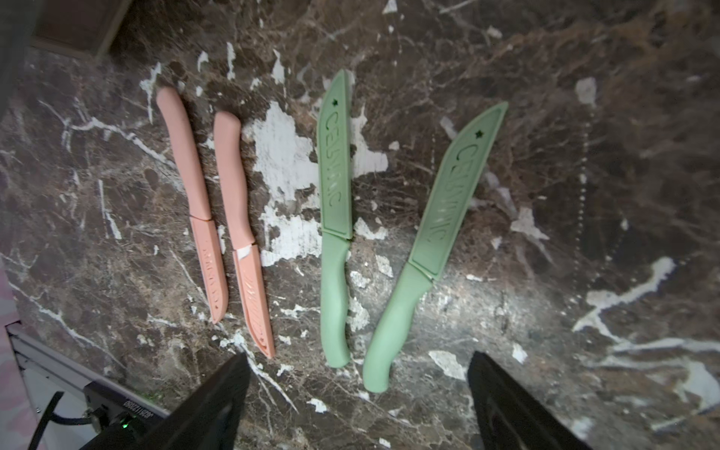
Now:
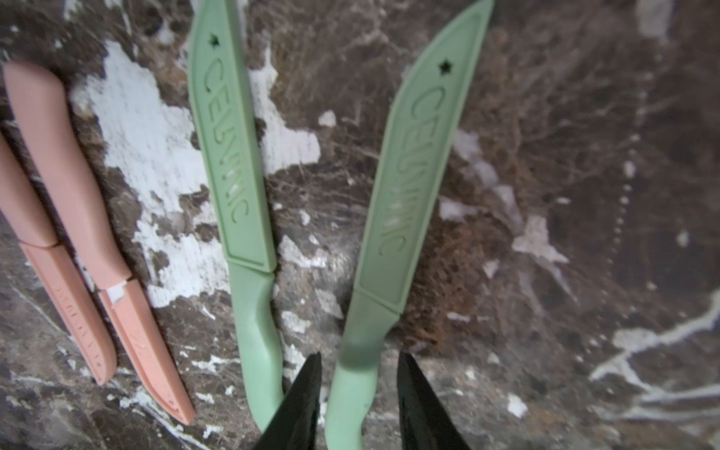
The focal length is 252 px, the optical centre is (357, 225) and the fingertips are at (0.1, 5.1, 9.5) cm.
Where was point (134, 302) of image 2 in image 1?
[254, 260]
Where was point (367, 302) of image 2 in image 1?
[415, 271]
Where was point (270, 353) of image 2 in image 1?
[341, 299]
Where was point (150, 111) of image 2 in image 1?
[287, 139]
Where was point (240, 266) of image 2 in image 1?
[331, 234]
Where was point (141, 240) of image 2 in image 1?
[264, 218]
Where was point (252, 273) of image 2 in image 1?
[338, 239]
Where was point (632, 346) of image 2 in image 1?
[600, 304]
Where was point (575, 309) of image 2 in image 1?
[557, 274]
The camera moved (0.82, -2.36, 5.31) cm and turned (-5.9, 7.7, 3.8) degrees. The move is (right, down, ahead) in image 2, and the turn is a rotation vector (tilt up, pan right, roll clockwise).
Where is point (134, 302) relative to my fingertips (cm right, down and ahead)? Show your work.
In image 1: (254, 260)
Lens distortion: small
Corrected for the turn = (254, 260) rotated by (5.9, -7.7, -3.8) degrees = (215, 244)
Disparity in x = 215 - 134 = 81 px
Pixels from centre = 215 - 357 = -142 px
Depth = (focal length * move right - pixels from centre * move ahead) / disparity = (252 * 0.82 - (-142) * 5.31) / 81 = (206.64 - (-754.02)) / 81 = 960.66 / 81 = 11.9 cm
Right of the camera ≈ -10.6 cm
Down from the camera ≈ 3.4 cm
From the fingertips = (right, down, depth) - fingertips = (-10.6, 3.4, 11.9) - (0.1, 5.1, 9.5) = (-10.7, -1.7, 2.4) cm
Would closing now pinch that exact spot? no
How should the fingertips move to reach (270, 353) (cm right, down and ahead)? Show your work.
In image 1: (341, 299)
Lens distortion: small
Corrected for the turn = (341, 299) rotated by (5.9, -7.7, -3.8) degrees = (311, 274)
Disparity in y = 274 - 353 = -79 px
Pixels from centre = 274 - 225 = 49 px
Depth = (focal length * move down - pixels from centre * move ahead) / disparity = (252 * (-2.36) - 49 * 5.31) / (-79) = (-594.72 - 260.19) / (-79) = -854.91 / (-79) = 10.8 cm
Right of the camera ≈ -3.7 cm
Down from the camera ≈ 5.1 cm
From the fingertips = (right, down, depth) - fingertips = (-3.7, 5.1, 10.8) - (0.1, 5.1, 9.5) = (-3.8, 0.0, 1.3) cm
Would closing now pinch that exact spot? maybe
